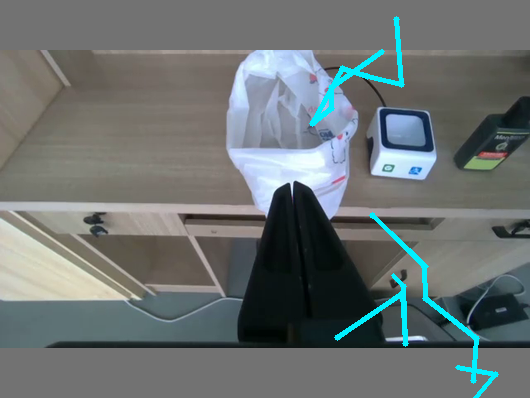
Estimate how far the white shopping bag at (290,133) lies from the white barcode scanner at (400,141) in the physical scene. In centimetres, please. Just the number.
20.1

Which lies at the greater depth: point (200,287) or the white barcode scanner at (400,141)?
point (200,287)

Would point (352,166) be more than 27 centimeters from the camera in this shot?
Yes.

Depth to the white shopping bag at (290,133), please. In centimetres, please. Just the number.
54.2

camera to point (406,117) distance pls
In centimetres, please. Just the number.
47.7

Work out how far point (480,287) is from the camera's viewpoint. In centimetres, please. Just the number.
108.5

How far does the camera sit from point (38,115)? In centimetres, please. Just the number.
57.8

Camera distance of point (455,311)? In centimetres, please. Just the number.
102.9

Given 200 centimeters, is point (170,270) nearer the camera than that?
Yes.

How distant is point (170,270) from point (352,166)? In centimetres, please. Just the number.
79.1

